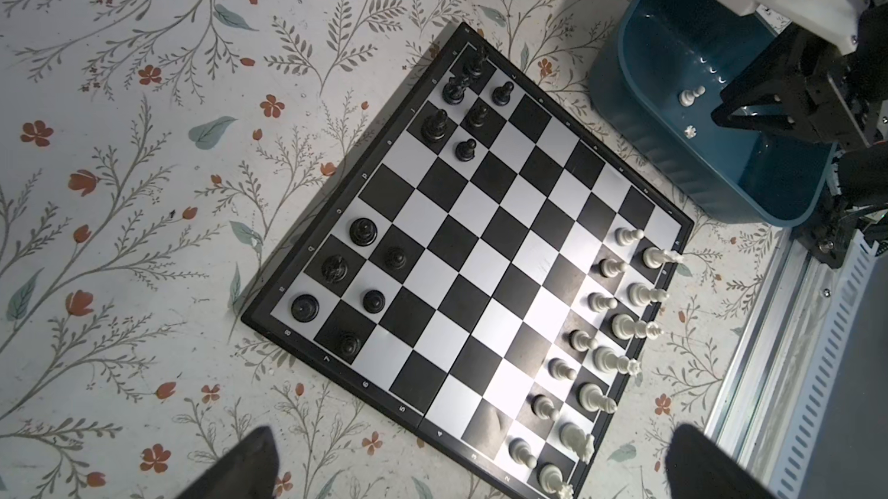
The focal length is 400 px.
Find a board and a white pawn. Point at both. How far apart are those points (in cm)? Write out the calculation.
Board: at (500, 224), depth ≈ 32.9 cm
White pawn: at (627, 237), depth ≈ 35.3 cm
Difference in the image plane ≈ 11.4 cm
Depth difference = 35.3 - 32.9 = 2.4 cm
Distance = sqrt(difference in the image plane^2 + depth difference^2) = sqrt(11.4^2 + 2.4^2) = 11.6 cm
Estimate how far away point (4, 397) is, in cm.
23.8
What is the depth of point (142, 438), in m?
0.254
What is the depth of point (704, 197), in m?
0.384
